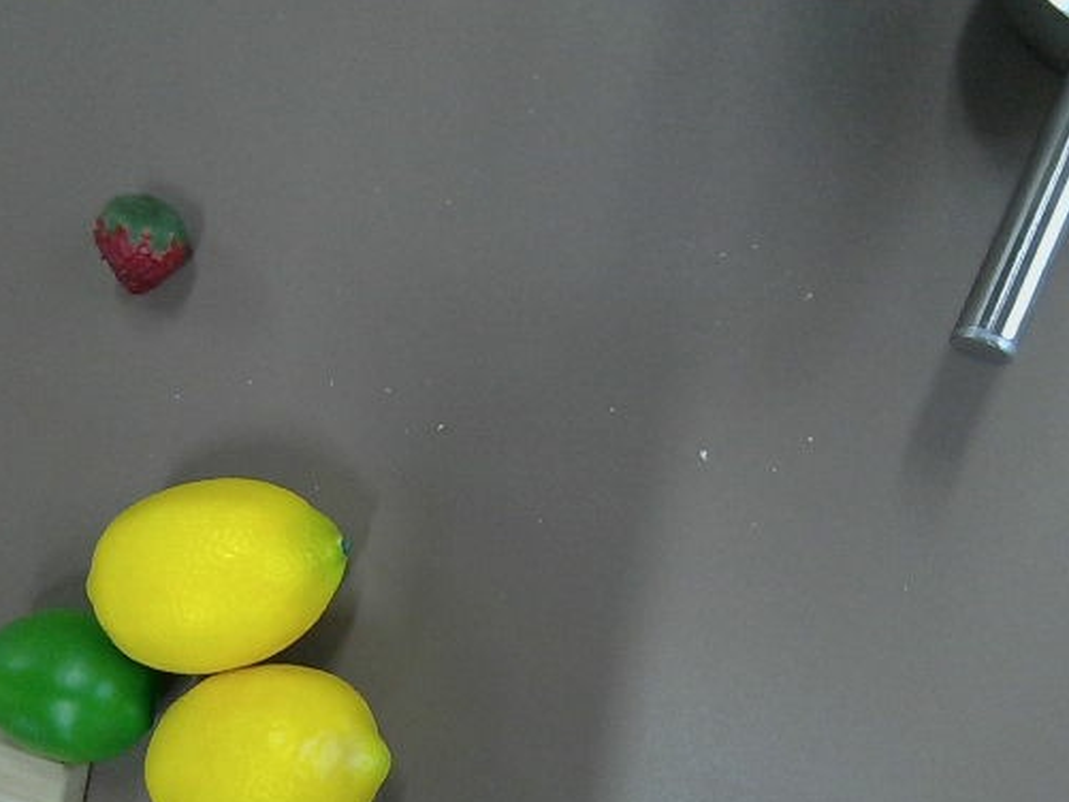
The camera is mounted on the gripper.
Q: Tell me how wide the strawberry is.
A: Somewhere near 0.030 metres.
